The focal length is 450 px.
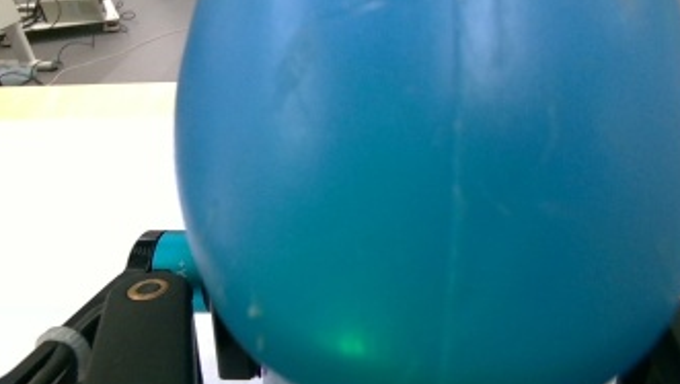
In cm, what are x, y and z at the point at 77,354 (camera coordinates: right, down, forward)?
(-4.1, 2.5, 7.0)

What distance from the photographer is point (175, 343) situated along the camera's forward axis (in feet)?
0.203

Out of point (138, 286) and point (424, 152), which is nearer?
point (424, 152)

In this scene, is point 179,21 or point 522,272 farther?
point 179,21

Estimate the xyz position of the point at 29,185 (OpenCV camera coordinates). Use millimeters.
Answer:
(-204, -4, 296)

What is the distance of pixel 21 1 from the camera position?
2.680 m

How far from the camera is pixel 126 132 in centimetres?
35.6

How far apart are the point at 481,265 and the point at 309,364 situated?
0.082ft

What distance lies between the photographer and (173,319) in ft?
0.218

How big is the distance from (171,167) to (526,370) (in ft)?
0.978

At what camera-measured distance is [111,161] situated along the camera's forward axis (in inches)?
12.60

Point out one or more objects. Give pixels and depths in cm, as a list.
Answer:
- bottle (438, 179): 5.0 cm

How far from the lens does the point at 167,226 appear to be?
262 mm

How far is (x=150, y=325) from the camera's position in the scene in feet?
0.213

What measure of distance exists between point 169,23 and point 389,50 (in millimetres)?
3268

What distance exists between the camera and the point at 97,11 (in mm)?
2757

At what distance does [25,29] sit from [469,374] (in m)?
3.274

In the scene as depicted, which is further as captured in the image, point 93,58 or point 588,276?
point 93,58
